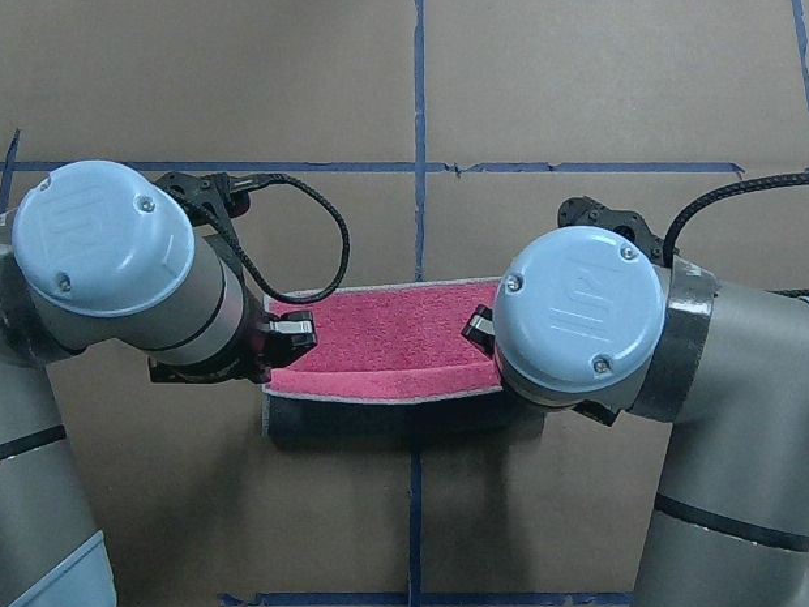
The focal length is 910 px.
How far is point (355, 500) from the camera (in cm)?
78.4
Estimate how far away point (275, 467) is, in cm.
79.1
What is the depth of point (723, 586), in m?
0.41
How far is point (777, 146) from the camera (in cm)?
90.5
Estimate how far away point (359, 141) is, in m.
0.90
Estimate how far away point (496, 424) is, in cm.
80.4
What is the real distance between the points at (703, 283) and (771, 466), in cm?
9.1
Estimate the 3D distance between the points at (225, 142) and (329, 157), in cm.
10.5
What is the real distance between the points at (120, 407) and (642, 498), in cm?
46.6
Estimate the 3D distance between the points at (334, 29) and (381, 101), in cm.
9.6
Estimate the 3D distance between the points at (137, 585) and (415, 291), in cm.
34.6
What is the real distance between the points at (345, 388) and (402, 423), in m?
0.06
